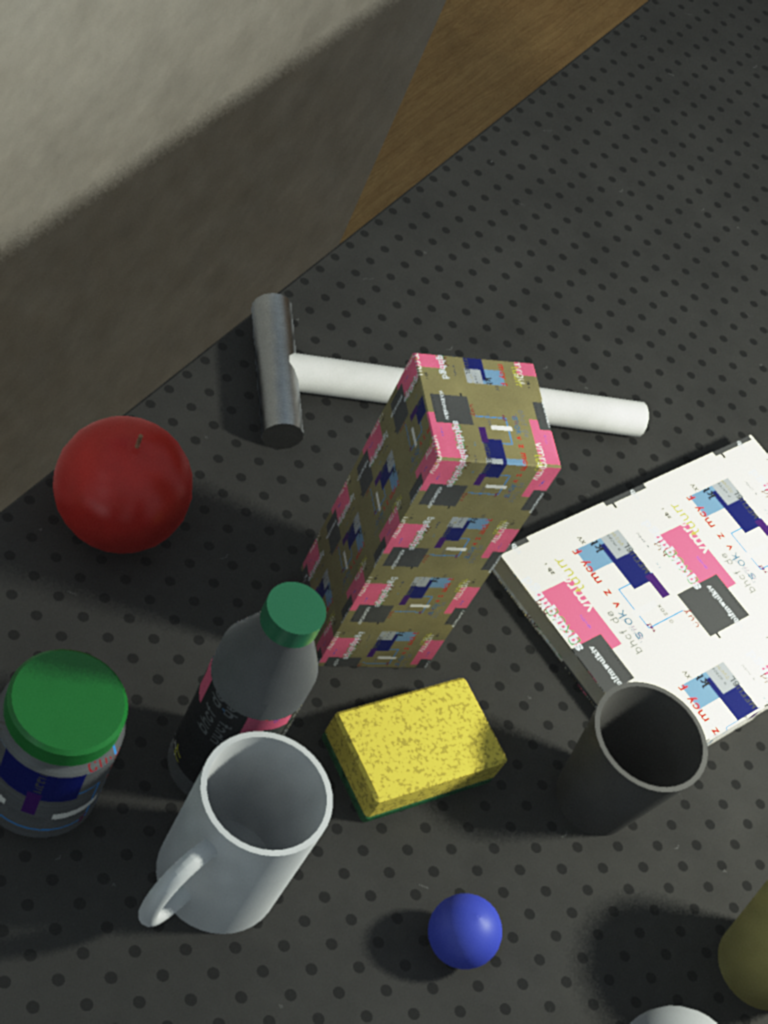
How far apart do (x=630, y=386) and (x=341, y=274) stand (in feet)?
0.734

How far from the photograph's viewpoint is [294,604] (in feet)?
2.762

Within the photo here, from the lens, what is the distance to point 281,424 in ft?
3.580

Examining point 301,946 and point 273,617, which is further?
point 301,946

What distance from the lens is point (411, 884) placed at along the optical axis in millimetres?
962

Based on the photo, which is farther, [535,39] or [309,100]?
[535,39]

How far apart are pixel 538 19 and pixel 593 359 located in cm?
196.6

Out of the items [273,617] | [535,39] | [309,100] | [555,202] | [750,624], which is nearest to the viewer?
[273,617]

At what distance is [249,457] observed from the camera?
110.0 centimetres

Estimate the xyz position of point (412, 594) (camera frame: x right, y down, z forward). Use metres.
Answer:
(0.016, 0.046, 0.974)

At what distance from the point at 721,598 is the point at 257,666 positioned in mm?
403

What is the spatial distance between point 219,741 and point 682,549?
39.2 centimetres

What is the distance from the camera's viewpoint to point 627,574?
1.124 metres

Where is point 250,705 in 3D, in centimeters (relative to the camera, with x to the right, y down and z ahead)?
(-6.7, 9.7, 86.6)

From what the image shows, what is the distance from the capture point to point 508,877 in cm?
98.5

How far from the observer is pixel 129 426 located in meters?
0.991

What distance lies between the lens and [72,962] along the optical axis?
874 millimetres
